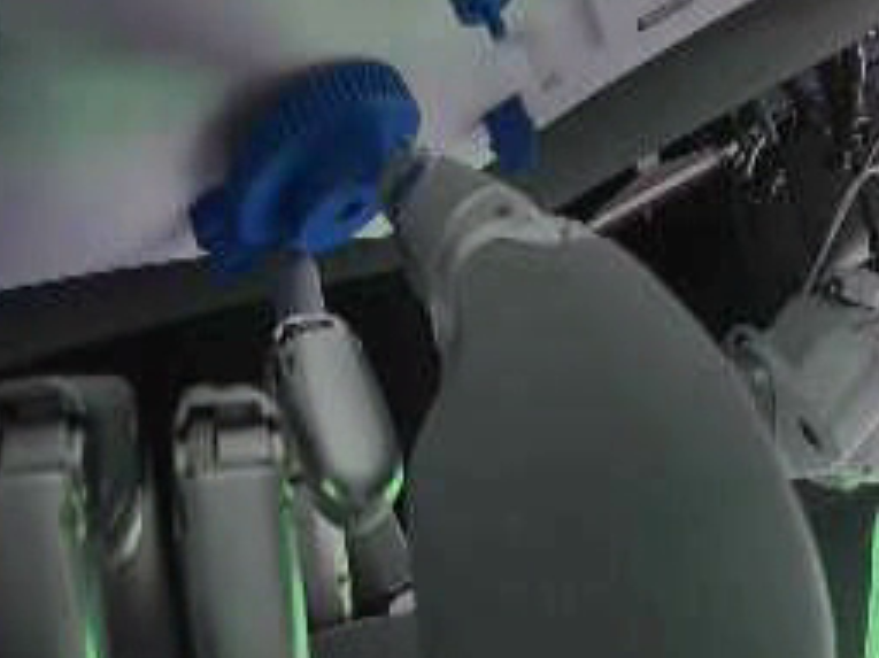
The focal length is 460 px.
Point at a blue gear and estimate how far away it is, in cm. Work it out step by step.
Position in the image: (305, 177)
Endpoints: (230, 274), (393, 70)
Apparent size = sqrt((393 - 230)**2 + (274 - 70)**2) = 261 px
Physical size ~ 7.5 cm
Distance from the camera = focal length * physical size / apparent size = 460 * 7.5 / 261 = 13.2 cm
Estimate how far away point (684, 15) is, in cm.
15.9
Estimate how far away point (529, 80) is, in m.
0.18
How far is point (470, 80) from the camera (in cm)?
15.7
